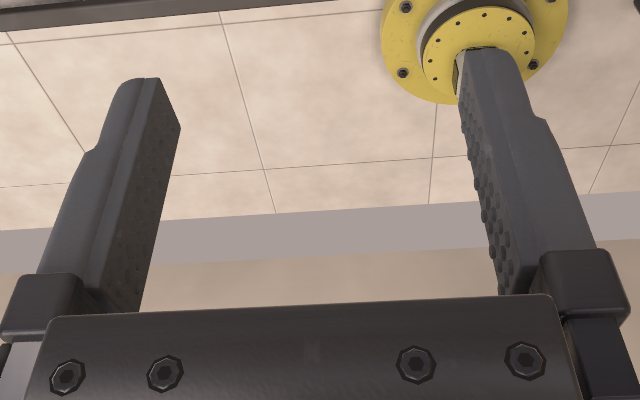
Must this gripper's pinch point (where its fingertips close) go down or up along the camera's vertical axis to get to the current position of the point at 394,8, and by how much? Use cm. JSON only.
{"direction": "up", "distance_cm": 33.7}

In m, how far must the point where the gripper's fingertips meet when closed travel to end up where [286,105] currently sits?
1.16

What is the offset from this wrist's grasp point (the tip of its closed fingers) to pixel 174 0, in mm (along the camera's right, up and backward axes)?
(-79, 85, -171)

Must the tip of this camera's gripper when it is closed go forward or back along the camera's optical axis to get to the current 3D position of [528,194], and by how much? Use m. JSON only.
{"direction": "back", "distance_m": 0.036}

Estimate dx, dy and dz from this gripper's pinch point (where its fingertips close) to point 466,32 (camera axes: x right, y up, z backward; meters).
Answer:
(0.270, 0.281, -0.858)

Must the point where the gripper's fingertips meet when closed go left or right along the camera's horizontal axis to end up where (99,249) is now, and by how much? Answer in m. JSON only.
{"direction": "left", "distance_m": 0.037}

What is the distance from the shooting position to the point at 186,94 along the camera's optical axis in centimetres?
124.6

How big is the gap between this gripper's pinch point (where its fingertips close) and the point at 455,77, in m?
0.95

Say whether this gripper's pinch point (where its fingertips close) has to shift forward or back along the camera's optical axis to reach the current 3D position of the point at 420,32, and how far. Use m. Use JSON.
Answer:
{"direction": "forward", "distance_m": 0.909}

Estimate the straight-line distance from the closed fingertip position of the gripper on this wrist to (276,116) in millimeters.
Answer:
1189

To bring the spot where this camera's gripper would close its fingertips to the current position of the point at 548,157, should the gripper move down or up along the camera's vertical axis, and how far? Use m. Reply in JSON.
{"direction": "down", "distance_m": 0.018}

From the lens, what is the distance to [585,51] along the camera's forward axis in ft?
3.77

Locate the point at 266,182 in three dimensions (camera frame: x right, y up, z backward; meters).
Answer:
(-0.149, 0.049, -1.494)

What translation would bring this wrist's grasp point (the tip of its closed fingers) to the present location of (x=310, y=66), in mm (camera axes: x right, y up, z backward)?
(-19, 268, -1054)

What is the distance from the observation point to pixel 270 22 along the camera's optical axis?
1.10 metres

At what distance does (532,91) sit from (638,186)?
527mm

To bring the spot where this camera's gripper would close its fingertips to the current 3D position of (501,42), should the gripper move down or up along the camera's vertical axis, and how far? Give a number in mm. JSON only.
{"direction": "up", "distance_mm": 268}

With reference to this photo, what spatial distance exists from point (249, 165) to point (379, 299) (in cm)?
59.6

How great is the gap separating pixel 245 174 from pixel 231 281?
0.46m

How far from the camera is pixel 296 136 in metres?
1.35
